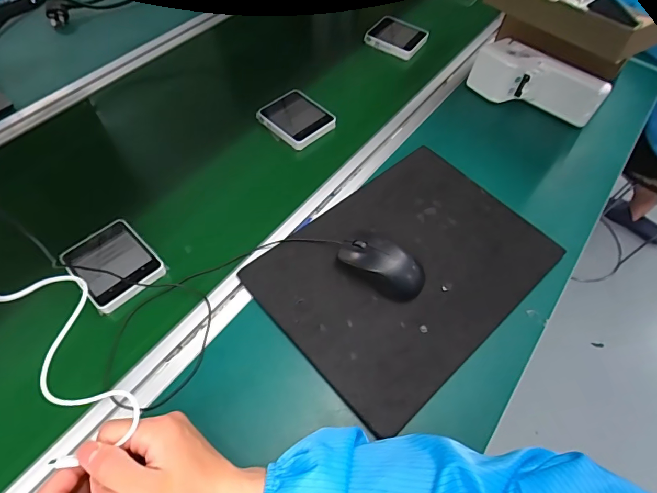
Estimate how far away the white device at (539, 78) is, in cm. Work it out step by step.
Edge pixels: (476, 58), (595, 112)
Actual size ≈ 21.3 cm
Apparent size = √((595 - 476)² + (112 - 58)²) = 131 px
Focal length ≈ 410 px
Distance = focal length × actual size / apparent size = 410 × 21.3 / 131 = 66.7 cm
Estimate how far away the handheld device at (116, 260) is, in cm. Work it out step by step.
Edge pixels: (90, 300), (157, 254)
Actual size ≈ 9.7 cm
Apparent size = √((157 - 90)² + (300 - 254)²) = 81 px
Distance = focal length × actual size / apparent size = 410 × 9.7 / 81 = 49.1 cm
